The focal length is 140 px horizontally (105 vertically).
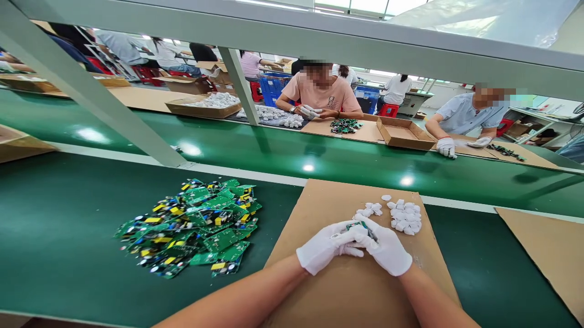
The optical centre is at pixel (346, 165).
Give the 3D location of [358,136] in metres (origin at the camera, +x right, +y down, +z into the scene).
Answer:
(0.068, -0.215, 0.785)

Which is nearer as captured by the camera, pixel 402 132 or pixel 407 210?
pixel 407 210

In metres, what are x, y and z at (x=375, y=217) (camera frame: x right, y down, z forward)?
(0.081, 0.188, 0.390)

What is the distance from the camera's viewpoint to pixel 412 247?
1.113 feet

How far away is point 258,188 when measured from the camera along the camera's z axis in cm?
43.1

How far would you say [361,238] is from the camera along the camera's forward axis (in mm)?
255

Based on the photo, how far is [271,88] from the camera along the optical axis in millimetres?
2705

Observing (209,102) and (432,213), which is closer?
(432,213)

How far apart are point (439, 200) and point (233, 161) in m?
1.373

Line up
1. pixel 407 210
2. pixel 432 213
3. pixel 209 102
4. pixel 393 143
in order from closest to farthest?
pixel 407 210 < pixel 432 213 < pixel 393 143 < pixel 209 102

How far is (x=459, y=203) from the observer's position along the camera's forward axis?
1.629 ft

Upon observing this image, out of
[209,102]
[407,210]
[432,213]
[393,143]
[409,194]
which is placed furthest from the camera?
[209,102]

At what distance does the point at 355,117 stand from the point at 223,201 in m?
0.962

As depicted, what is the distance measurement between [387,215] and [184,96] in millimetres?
1380

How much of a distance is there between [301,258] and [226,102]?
121.3cm

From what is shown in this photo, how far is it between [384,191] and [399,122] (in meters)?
0.814

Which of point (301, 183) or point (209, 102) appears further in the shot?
point (209, 102)

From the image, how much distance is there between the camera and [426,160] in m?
0.807

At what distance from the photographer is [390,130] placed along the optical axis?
1052 millimetres

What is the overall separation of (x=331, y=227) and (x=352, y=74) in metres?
3.306

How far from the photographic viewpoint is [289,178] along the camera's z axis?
46.3 cm

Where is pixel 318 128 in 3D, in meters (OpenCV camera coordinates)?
(-0.158, -0.283, 0.811)

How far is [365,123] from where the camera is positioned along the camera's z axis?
0.990 meters
